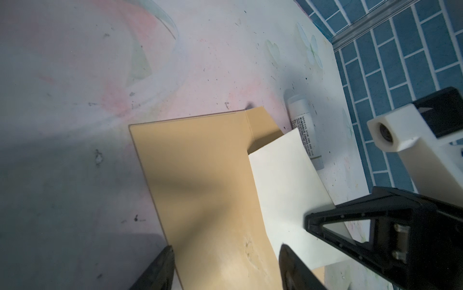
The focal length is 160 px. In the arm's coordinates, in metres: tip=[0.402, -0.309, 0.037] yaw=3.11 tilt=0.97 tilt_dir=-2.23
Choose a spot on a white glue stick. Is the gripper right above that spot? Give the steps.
White glue stick: pixel (298, 103)
Going straight down, the gripper lands at: (200, 245)
Offset right in the picture ~ 0.129 m
Offset up in the picture ~ 0.146 m
Picture right, in the arm's axes = (cos(yaw), sin(yaw)) = (cos(3.11), sin(3.11)) = (-1.000, 0.032)
Picture up, in the arm's axes = (-sin(yaw), cos(yaw)) = (-0.032, -1.000)
Move = offset right * picture right + offset up * picture up = 0.129 * (-1.000, 0.032) + 0.146 * (-0.032, -1.000) = (-0.134, -0.142) m
New position = tip + move = (0.402, -0.309) + (-0.134, -0.142) = (0.268, -0.451) m
Length of the move = sqrt((-0.134)**2 + (-0.142)**2) = 0.195 m
Lined up (within 0.02 m)? 0.195 >= 0.02, so no
